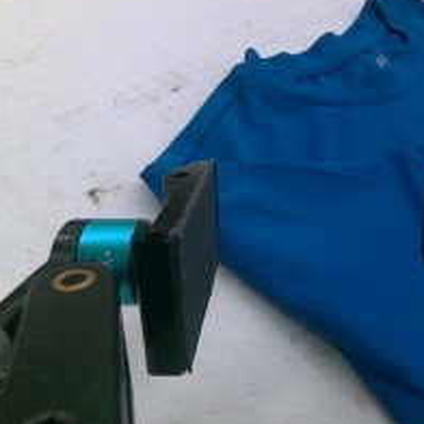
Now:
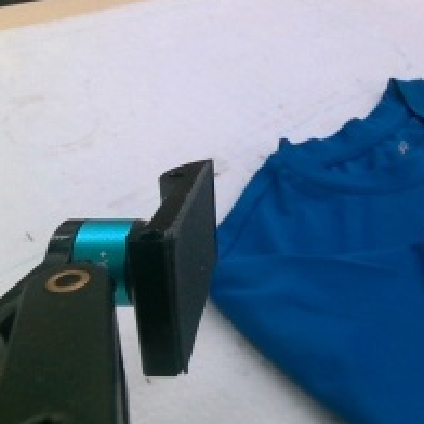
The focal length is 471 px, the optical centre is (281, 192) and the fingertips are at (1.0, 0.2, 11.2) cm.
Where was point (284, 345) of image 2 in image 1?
[248, 251]
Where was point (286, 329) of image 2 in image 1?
[250, 236]
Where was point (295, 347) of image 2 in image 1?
[261, 254]
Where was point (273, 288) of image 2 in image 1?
[238, 195]
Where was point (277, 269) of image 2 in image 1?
[244, 177]
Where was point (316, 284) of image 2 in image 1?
[286, 191]
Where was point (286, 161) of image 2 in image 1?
[253, 72]
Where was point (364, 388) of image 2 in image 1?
[338, 294]
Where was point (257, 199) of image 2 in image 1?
[220, 110]
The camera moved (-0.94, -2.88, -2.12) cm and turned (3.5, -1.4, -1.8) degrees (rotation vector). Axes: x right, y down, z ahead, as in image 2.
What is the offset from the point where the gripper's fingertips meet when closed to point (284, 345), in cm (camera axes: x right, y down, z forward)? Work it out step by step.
Match in image 1: (248, 251)
Lens distortion: small
With the camera's turn undone = (248, 251) rotated by (-3.5, 1.4, 1.8) degrees = (257, 279)
Parallax in y = 279 - 345 = -66 px
Pixels from centre = 279 - 192 = 87 px
Depth = (focal length × move down - pixels from centre × move ahead) / parallax = (471 × (-2.88) - 87 × (-2.12)) / (-66) = (-1356.48 - (-184.44)) / (-66) = -1172.04 / (-66) = 17.8 cm
Right of the camera = (x - centre x) × depth / focal length = (284 - 281) × 17.8 / 471 = 0.1 cm
Down from the camera = (y - centre y) × depth / focal length = (345 - 192) × 17.8 / 471 = 5.8 cm
From the fingertips = (right, down, depth) - fingertips = (0.1, 5.8, 17.8) - (1.0, 0.2, 11.2) = (-0.9, 5.6, 6.6) cm
Between the fingers? no
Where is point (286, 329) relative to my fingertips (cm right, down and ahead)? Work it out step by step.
Match in image 1: (250, 236)
Lens distortion: small
With the camera's turn undone = (250, 236) rotated by (-3.5, 1.4, 1.8) degrees = (260, 264)
Parallax in y = 264 - 329 = -65 px
Pixels from centre = 264 - 192 = 72 px
Depth = (focal length × move down - pixels from centre × move ahead) / parallax = (471 × (-2.88) - 72 × (-2.12)) / (-65) = (-1356.48 - (-152.64)) / (-65) = -1203.84 / (-65) = 18.5 cm
Right of the camera = (x - centre x) × depth / focal length = (286 - 281) × 18.5 / 471 = 0.2 cm
Down from the camera = (y - centre y) × depth / focal length = (329 - 192) × 18.5 / 471 = 5.4 cm
From the fingertips = (right, down, depth) - fingertips = (0.2, 5.4, 18.5) - (1.0, 0.2, 11.2) = (-0.8, 5.2, 7.3) cm
Between the fingers? no
